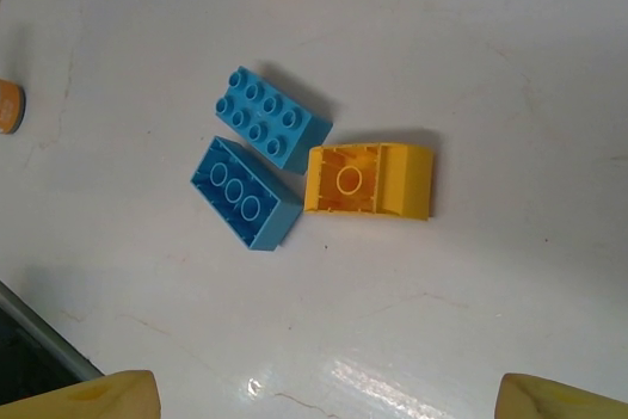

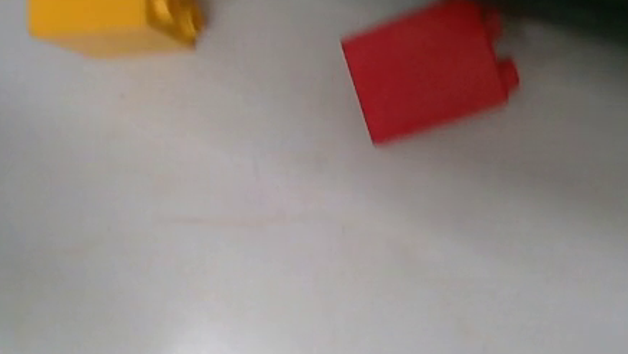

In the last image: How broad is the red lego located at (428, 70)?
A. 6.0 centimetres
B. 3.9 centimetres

B

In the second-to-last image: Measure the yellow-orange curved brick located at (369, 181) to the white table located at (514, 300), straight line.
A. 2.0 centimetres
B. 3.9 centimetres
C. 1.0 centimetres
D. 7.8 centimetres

D

